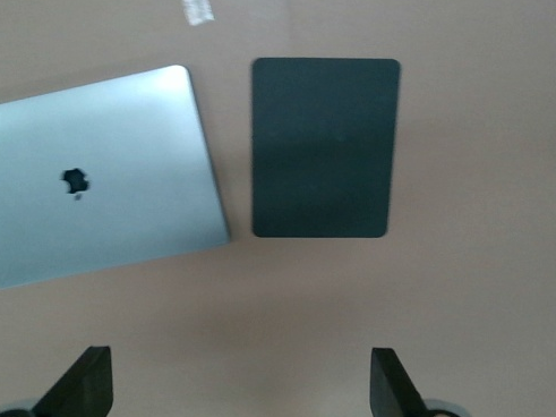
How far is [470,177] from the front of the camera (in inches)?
20.15

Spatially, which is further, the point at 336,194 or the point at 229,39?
the point at 336,194

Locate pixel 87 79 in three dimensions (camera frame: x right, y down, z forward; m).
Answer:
(-0.207, -0.140, 0.467)

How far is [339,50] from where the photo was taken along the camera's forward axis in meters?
0.465

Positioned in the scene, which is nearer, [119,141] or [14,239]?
[119,141]

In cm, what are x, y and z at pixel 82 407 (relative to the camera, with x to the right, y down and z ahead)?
(-5.8, 5.8, 12.9)

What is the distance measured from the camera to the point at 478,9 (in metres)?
0.456

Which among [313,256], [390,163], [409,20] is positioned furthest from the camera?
[313,256]

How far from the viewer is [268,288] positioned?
549 mm

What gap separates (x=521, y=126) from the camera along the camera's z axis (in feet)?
1.624

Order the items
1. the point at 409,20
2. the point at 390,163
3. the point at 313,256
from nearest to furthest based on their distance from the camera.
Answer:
the point at 409,20 → the point at 390,163 → the point at 313,256

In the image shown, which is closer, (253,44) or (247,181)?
(253,44)

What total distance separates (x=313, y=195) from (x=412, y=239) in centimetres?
13.4

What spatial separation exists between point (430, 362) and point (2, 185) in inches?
22.52

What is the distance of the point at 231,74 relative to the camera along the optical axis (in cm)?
46.9

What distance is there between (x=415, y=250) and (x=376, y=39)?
0.826 ft

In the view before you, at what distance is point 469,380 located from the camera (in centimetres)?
59.9

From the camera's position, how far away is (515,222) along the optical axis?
531 mm

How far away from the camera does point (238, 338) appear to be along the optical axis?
0.570m

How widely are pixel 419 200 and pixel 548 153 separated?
0.510 ft

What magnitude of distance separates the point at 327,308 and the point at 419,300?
0.116 meters

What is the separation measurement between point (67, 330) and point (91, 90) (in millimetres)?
308

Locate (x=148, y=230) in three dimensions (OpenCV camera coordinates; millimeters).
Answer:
(-151, 26, 512)
